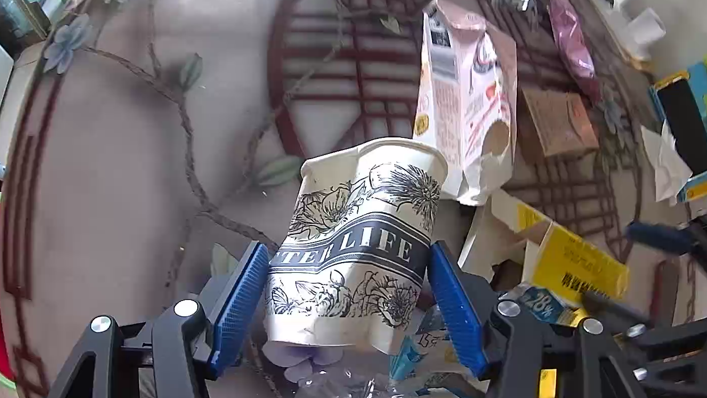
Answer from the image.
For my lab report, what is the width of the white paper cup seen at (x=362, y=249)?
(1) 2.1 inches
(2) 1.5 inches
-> (1) 2.1 inches
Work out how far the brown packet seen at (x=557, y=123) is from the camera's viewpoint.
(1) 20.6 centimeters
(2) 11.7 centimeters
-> (1) 20.6 centimeters
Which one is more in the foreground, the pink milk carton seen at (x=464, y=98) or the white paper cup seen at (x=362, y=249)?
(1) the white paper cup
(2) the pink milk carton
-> (1) the white paper cup
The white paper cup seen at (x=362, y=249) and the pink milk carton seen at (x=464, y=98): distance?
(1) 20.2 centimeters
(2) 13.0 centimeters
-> (2) 13.0 centimeters
